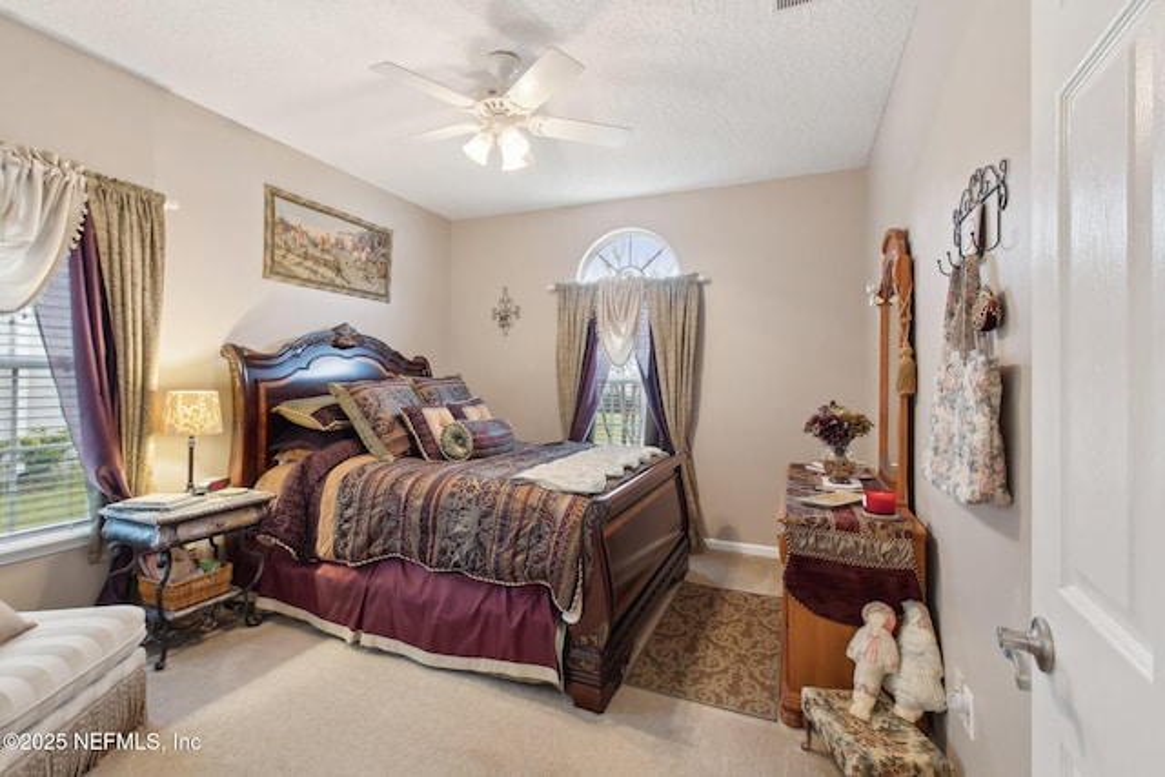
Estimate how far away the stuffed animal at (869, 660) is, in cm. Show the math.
Opposite edges: (864, 606), (869, 718)
Real size ≈ 37.5 cm
Size in the image = √((869 − 864)² + (718 − 606)²) = 112 px
Focal length ≈ 510 px
Depth = focal length × real size ÷ size in the image = 510 × 37.5 ÷ 112 = 170.8 cm
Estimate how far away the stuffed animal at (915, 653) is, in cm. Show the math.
Opposite edges: (907, 600), (917, 721)
Real size ≈ 39.6 cm
Size in the image = √((917 − 907)² + (721 − 600)²) = 121 px
Depth = focal length × real size ÷ size in the image = 510 × 39.6 ÷ 121 = 166.9 cm
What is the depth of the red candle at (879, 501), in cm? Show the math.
Opposite edges: (862, 501), (896, 501)
Real size ≈ 12.8 cm
Size in the image = 896 − 862 = 34 px
Depth = focal length × real size ÷ size in the image = 510 × 12.8 ÷ 34 = 192.0 cm
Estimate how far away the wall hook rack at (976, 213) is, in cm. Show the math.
Opposite edges: (983, 165), (949, 275)
Real size ≈ 30.6 cm
Size in the image = √((983 − 949)² + (275 − 165)²) = 115 px
Depth = focal length × real size ÷ size in the image = 510 × 30.6 ÷ 115 = 135.7 cm
